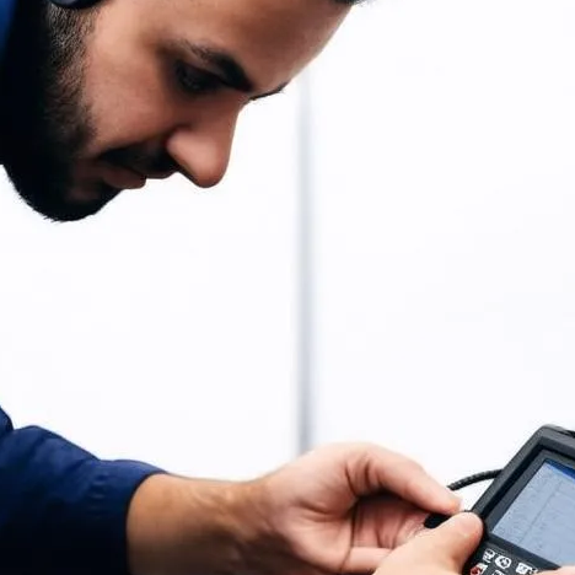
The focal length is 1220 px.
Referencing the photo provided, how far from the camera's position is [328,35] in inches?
42.6

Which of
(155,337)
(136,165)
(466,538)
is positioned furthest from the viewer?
(155,337)

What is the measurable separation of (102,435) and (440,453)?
97 centimetres

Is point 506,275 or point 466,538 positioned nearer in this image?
point 466,538

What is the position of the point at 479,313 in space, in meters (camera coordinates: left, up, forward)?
(-0.57, -0.08, 3.57)

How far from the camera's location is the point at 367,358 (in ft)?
11.4

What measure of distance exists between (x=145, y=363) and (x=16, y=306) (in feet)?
1.16

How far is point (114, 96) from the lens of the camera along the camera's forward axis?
1.04m

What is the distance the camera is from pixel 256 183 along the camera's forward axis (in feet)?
11.0

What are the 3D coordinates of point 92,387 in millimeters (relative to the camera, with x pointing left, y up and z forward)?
(495, -257, 3181)

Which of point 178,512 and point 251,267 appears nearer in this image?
point 178,512

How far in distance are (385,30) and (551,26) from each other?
1.78ft

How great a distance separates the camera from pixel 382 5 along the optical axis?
3.60 meters

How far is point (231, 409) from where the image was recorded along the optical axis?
329 centimetres

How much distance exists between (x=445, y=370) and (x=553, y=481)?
2581mm

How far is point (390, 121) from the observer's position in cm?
355

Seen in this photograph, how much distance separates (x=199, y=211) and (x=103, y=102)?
224 centimetres

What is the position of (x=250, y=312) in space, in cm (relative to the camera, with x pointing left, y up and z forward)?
(10, -7, 332)

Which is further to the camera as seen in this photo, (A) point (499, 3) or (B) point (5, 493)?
(A) point (499, 3)

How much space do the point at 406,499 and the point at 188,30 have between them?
48cm

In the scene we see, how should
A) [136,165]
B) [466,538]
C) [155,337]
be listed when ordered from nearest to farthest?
[466,538] → [136,165] → [155,337]

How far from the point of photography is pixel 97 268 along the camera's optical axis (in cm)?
320

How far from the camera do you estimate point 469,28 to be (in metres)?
3.65
